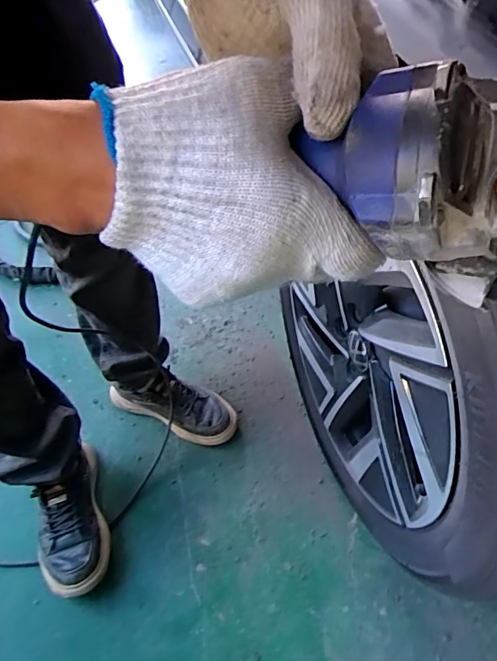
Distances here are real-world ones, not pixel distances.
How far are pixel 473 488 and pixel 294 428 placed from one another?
504mm

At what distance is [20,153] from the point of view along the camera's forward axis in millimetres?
201

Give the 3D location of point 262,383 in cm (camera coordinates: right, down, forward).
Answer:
(3.0, 10.9, 97.1)

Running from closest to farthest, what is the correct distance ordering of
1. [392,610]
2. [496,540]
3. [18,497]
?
[496,540]
[392,610]
[18,497]

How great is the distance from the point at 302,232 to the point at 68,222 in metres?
0.105

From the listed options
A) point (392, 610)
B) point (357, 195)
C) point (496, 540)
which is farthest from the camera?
point (392, 610)

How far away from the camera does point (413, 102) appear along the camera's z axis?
0.174 meters

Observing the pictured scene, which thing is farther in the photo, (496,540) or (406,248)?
(496,540)

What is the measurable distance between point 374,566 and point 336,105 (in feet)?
2.475

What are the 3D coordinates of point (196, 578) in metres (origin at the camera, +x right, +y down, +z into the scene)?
(-0.079, 0.385, 0.738)

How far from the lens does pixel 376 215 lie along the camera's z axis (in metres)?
0.184

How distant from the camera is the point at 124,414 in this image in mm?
939

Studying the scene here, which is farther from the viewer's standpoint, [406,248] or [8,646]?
[8,646]

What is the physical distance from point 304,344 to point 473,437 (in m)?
0.462

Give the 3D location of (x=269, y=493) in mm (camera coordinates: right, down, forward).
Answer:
(39, 287, 832)

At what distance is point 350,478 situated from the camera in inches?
29.26

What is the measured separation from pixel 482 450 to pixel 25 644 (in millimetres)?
685

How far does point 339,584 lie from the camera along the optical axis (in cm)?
73.3

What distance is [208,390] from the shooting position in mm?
930

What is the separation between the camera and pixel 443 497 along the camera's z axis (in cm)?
47.3

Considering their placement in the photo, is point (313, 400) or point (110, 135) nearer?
point (110, 135)

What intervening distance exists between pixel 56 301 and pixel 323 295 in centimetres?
68.2

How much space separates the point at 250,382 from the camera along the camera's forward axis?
0.979m
